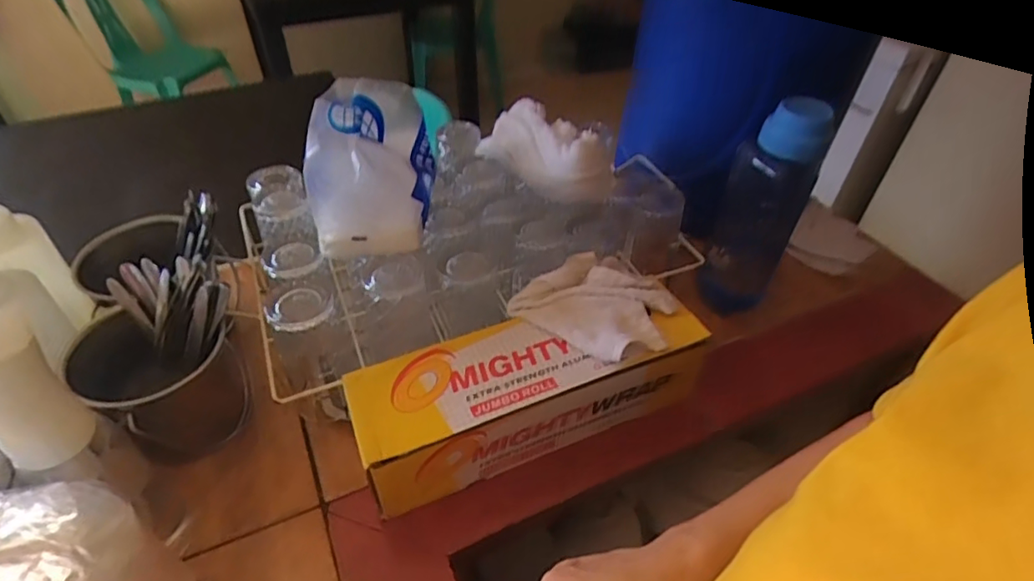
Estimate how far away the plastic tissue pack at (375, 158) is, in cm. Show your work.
Opposite edges: (371, 78), (371, 255)
Actual size ≈ 19.3 cm
Size in the image = 255 - 78 = 177 px
Focal length ≈ 560 px
Distance = focal length · actual size / size in the image = 560 · 19.3 / 177 = 61.1 cm
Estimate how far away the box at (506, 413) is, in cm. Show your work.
Opposite edges: (358, 452), (712, 334)
Actual size ≈ 39.1 cm
Size in the image = √((712 - 358)² + (452 - 334)²) = 373 px
Distance = focal length · actual size / size in the image = 560 · 39.1 / 373 = 58.7 cm
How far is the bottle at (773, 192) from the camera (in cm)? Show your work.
Opposite edges: (803, 96), (718, 314)
Actual size ≈ 28.3 cm
Size in the image = √((803 - 718)² + (314 - 96)²) = 234 px
Distance = focal length · actual size / size in the image = 560 · 28.3 / 234 = 67.7 cm
